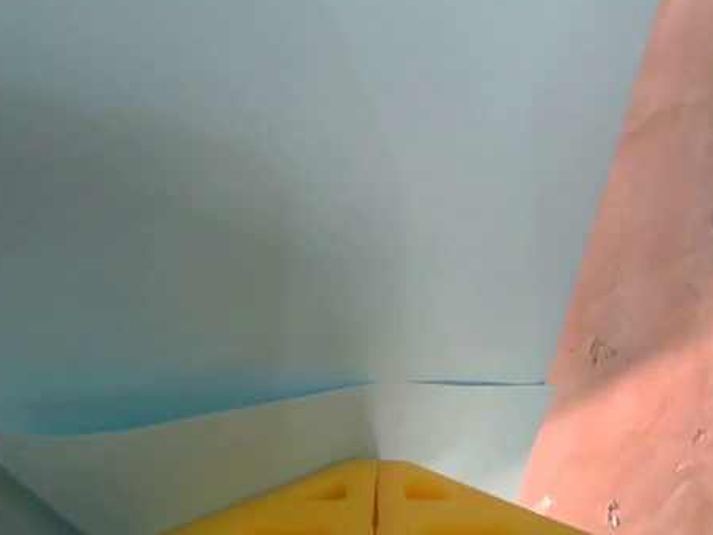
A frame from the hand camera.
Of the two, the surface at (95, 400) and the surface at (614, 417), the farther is the surface at (614, 417).
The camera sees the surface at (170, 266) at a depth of 66 mm.
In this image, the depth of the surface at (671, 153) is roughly 124 mm.
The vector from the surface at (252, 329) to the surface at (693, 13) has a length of 103 mm.
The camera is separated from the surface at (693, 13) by 115 mm.
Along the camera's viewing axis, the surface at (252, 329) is 74 mm out.
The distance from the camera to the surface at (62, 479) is 64 mm.
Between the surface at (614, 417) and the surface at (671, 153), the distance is 61 mm.
